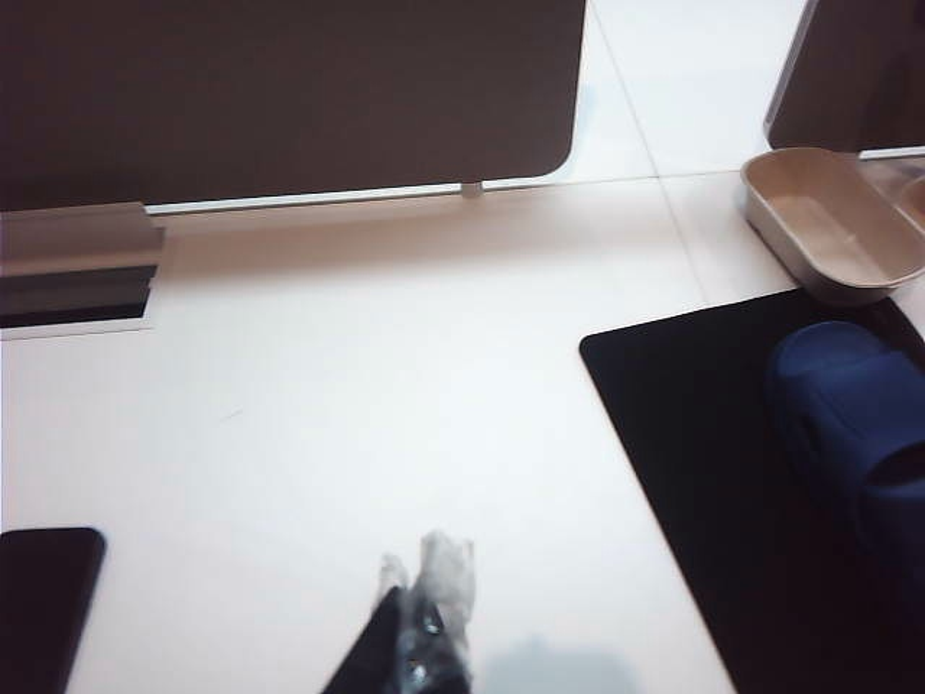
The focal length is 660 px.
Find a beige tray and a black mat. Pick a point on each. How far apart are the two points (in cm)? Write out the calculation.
Beige tray: pixel (830, 216), depth ≈ 66.4 cm
Black mat: pixel (694, 434), depth ≈ 52.1 cm
Offset across the image ≈ 27.2 cm
Depth offset = 66.4 - 52.1 = 14.3 cm
Total distance = √(offset across the image² + depth offset²) = √(27.2² + 14.3²) = 30.7 cm
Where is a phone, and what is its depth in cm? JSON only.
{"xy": [45, 599], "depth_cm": 44.8}
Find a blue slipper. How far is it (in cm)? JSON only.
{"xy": [853, 420], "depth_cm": 46.0}
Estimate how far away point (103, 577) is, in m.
0.47
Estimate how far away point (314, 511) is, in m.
0.49
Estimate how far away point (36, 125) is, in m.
0.58
